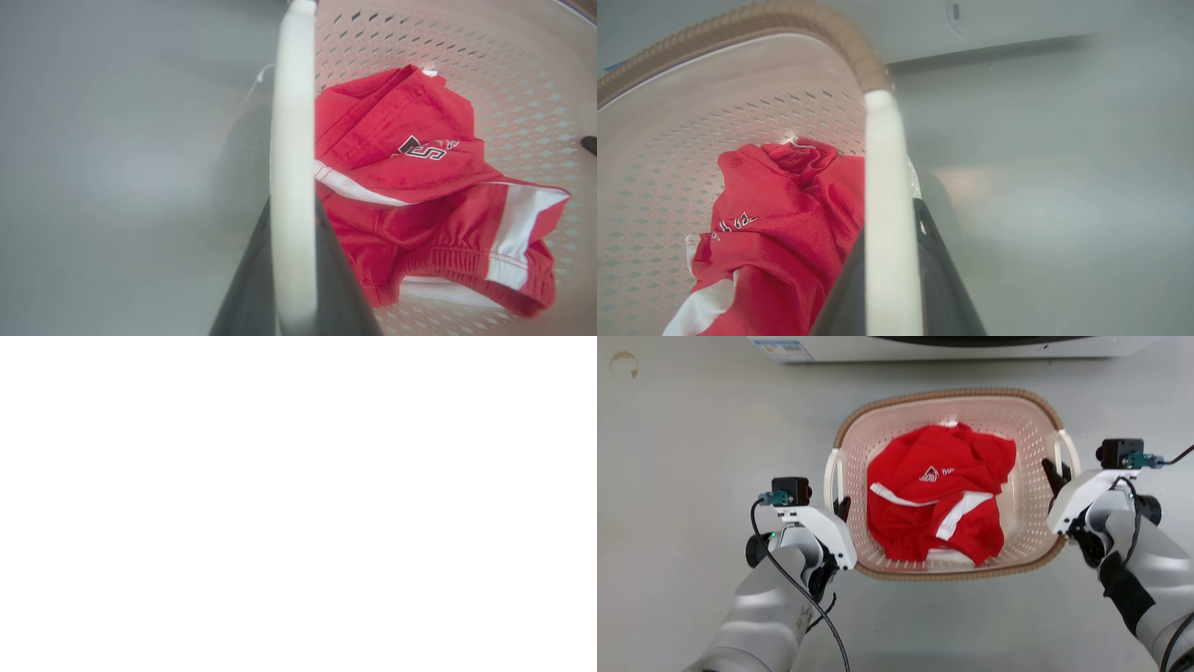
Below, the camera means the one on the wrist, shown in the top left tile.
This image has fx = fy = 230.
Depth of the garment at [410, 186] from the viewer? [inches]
7.1 inches.

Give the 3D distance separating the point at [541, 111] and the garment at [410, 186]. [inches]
6.0 inches.

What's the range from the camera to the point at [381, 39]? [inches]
6.9 inches.

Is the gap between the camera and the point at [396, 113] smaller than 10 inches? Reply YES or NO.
YES.

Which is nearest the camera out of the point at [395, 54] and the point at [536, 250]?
The point at [536, 250].

